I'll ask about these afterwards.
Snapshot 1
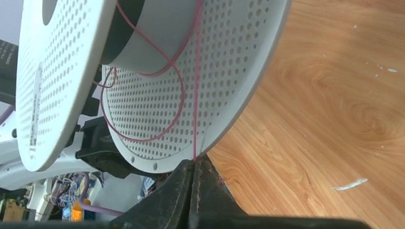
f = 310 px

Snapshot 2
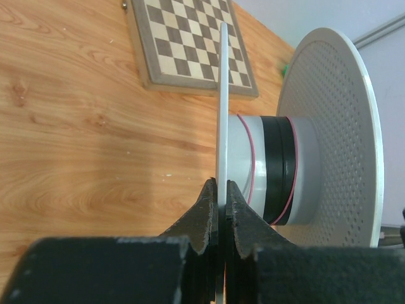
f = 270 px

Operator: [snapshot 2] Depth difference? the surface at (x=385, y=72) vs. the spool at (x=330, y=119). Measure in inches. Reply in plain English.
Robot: Approximately 25.8in.
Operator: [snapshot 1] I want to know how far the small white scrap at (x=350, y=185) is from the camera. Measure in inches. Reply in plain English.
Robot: 10.2in from the camera.
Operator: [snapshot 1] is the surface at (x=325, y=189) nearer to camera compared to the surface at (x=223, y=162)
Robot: yes
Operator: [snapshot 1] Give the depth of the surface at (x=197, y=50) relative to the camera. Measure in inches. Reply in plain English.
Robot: It's roughly 6.2in from the lens.
